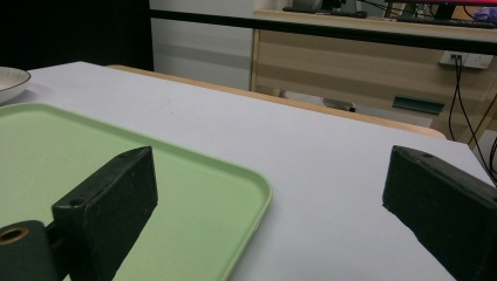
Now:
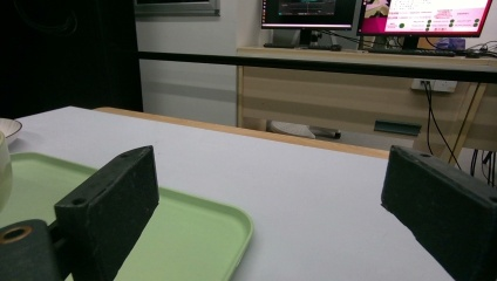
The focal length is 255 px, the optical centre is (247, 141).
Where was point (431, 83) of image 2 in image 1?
[463, 58]
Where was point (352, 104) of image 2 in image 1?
[372, 77]
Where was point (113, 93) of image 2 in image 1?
[124, 53]
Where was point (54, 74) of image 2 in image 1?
[64, 30]
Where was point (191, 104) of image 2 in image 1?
[203, 69]
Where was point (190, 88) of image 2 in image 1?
[203, 52]
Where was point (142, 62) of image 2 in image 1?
[154, 22]
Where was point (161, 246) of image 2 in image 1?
[174, 205]
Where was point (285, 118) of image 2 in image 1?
[300, 89]
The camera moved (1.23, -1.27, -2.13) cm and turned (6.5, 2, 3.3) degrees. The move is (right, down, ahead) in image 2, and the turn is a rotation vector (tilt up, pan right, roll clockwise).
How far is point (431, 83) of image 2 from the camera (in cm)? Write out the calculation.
Match in image 1: (463, 58)
Lens distortion: small
Corrected for the turn = (463, 58) rotated by (-6.5, -2, -3.3) degrees = (438, 80)
Disparity in x = 438 - 431 = 7 px, too small to triangulate
Depth: about 113.5 cm
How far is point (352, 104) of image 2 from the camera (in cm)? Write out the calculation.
Match in image 1: (372, 77)
Lens distortion: small
Corrected for the turn = (372, 77) rotated by (-6.5, -2, -3.3) degrees = (356, 101)
Disparity in x = 356 - 352 = 4 px, too small to triangulate
Depth: about 131.1 cm
